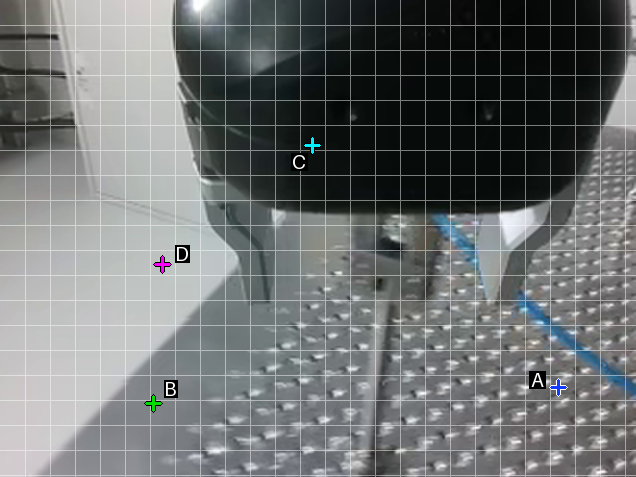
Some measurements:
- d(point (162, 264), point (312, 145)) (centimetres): 153.3
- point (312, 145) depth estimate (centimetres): 8.4
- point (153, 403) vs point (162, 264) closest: point (153, 403)
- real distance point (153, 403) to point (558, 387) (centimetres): 21.9
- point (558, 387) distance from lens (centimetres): 33.7
